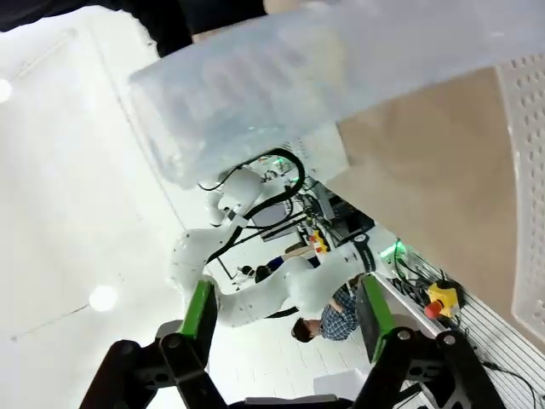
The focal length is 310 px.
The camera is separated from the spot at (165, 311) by 432 centimetres.
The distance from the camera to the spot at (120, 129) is 379 centimetres.
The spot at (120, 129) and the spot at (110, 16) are 167 centimetres apart.
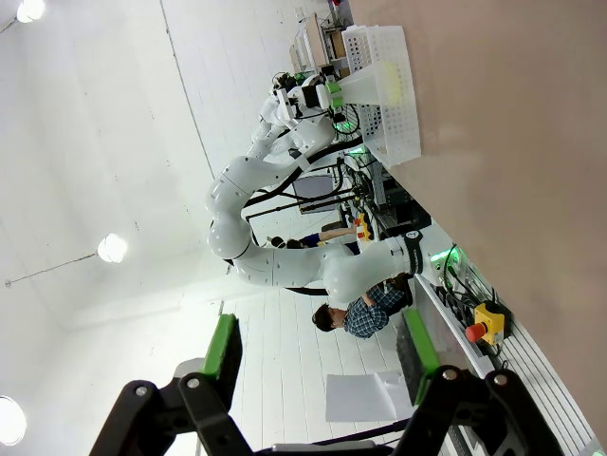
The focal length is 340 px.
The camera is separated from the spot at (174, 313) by 374 centimetres.
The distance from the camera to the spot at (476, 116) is 41 centimetres.
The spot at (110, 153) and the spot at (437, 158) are 441 centimetres apart.
